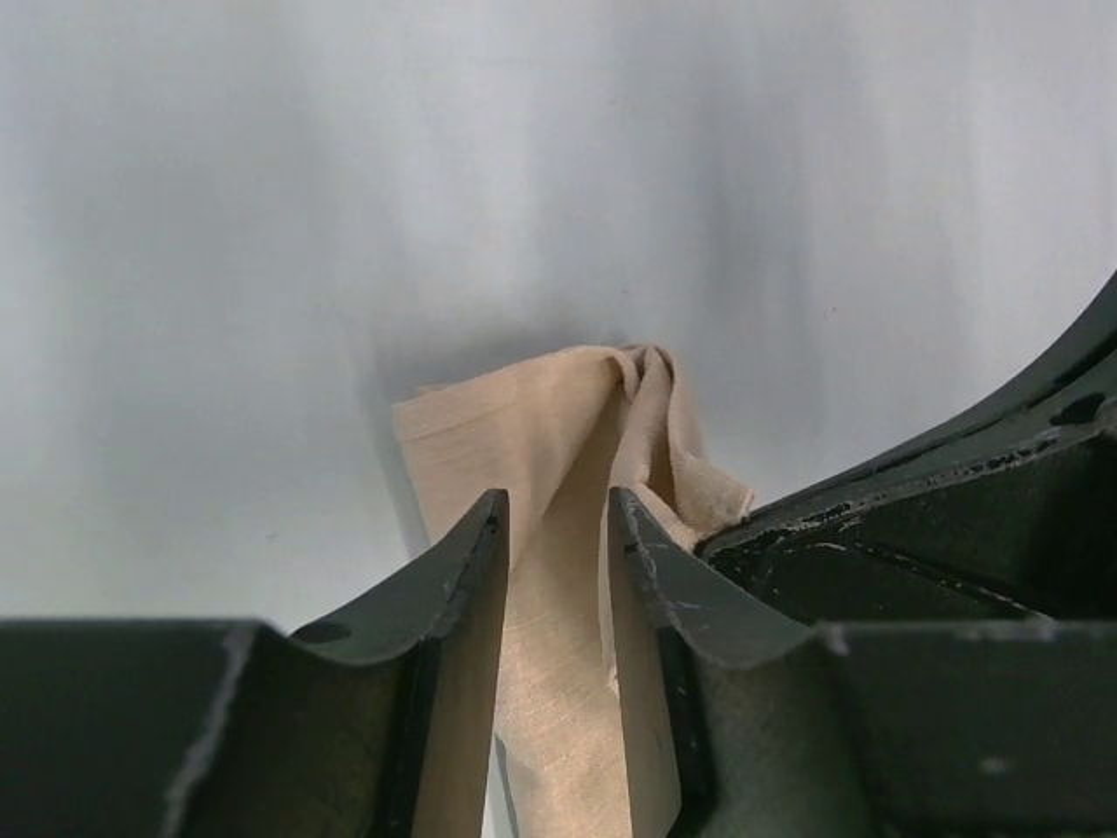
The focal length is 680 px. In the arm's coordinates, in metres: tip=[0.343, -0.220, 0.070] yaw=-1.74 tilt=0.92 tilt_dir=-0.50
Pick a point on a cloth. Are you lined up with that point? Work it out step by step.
Cloth: at (524, 419)
Going straight down, the gripper lands at: (488, 481)
Offset right in the image ≈ 0.010 m
Offset up in the image ≈ 0.018 m
Image right, in the arm's axes = (cos(yaw), sin(yaw)) = (cos(-1.74), sin(-1.74)) = (-0.168, -0.986)
Image up, in the arm's axes = (-sin(yaw), cos(yaw)) = (0.986, -0.168)
Move = offset right · image right + offset up · image up = 0.010 · (-0.168, -0.986) + 0.018 · (0.986, -0.168) = (0.016, -0.013) m
Target = tip + move = (0.343, -0.220) + (0.016, -0.013) = (0.359, -0.233) m
Distance to move = √(0.016² + (-0.013)²) = 0.021 m
Lined up (within 0.02 m)? 0.021 ≥ 0.02, so no
